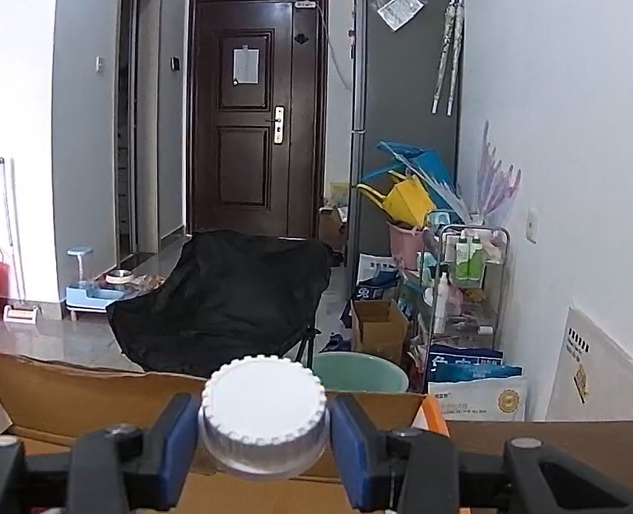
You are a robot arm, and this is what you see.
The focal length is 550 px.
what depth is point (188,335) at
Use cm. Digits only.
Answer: 147.4
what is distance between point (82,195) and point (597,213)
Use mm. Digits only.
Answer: 2514
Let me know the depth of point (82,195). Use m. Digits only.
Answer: 2.776
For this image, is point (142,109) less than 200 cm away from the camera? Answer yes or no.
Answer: No
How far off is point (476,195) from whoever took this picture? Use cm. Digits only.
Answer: 229.6
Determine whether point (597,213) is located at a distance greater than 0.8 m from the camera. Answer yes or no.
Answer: Yes
